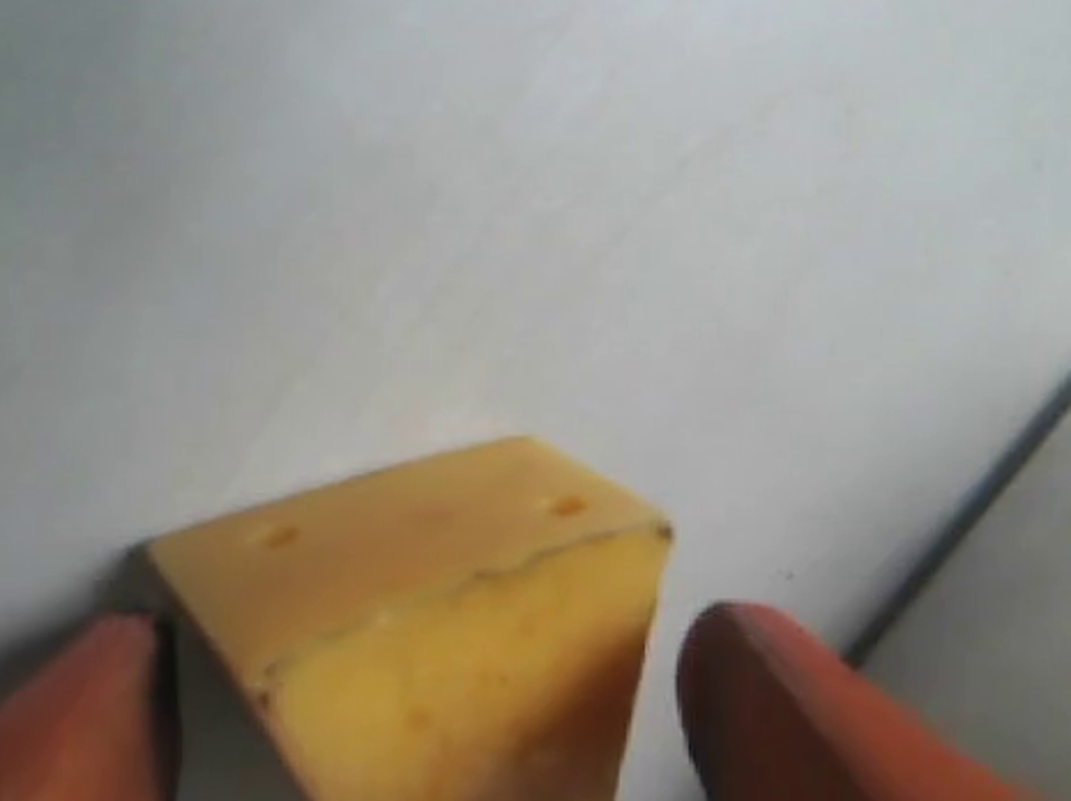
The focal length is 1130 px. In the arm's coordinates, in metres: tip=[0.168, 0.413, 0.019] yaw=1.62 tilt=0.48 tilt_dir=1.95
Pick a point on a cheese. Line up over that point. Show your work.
Cheese: pixel (413, 758)
Where the gripper would land: (450, 686)
Offset right in the image ≈ -0.009 m
Offset up in the image ≈ -0.002 m
Image right, in the arm's axes = (cos(yaw), sin(yaw)) = (cos(1.62), sin(1.62)) = (-0.049, 0.999)
Image up, in the arm's axes = (-sin(yaw), cos(yaw)) = (-0.999, -0.049)
Move = offset right × image right + offset up × image up = -0.009 × (-0.049, 0.999) + (-0.002) × (-0.999, -0.049) = (0.002, -0.009) m
Goal = tip + move = (0.168, 0.413) + (0.002, -0.009) = (0.170, 0.404) m
Distance to move = √(0.002² + (-0.009)²) = 0.009 m
Lined up already (within 0.02 m)? 0.009 < 0.02, so yes
